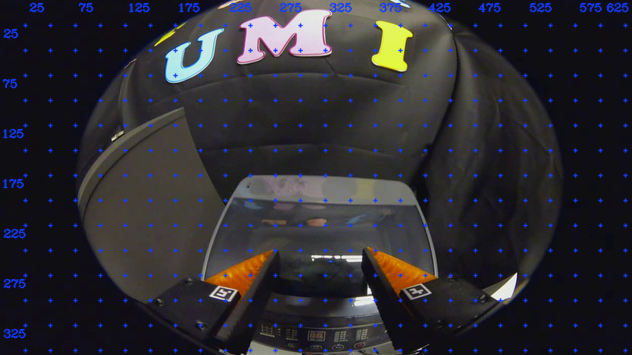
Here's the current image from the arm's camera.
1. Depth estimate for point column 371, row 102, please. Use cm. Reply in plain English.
The distance from the camera to point column 371, row 102 is 55.3 cm.
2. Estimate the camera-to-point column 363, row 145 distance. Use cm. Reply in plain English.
The range from the camera to point column 363, row 145 is 67.5 cm.
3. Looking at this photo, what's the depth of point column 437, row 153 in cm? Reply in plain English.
Point column 437, row 153 sits 62.5 cm from the camera.
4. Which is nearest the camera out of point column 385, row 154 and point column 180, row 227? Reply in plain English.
Of point column 385, row 154 and point column 180, row 227, the one in front from the camera's view is point column 180, row 227.
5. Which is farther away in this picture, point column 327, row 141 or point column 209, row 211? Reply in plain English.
Comparing point column 327, row 141 with point column 209, row 211, the object at greater depth is point column 327, row 141.
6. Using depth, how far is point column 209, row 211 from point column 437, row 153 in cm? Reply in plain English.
Point column 437, row 153 lies at a distance from point column 209, row 211 of about 88.3 cm.
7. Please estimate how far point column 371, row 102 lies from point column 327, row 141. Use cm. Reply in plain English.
A straight line from point column 371, row 102 to point column 327, row 141 would be 26.1 cm long.
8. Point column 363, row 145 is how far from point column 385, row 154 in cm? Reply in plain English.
The distance separating point column 385, row 154 and point column 363, row 145 is roughly 12.1 cm.
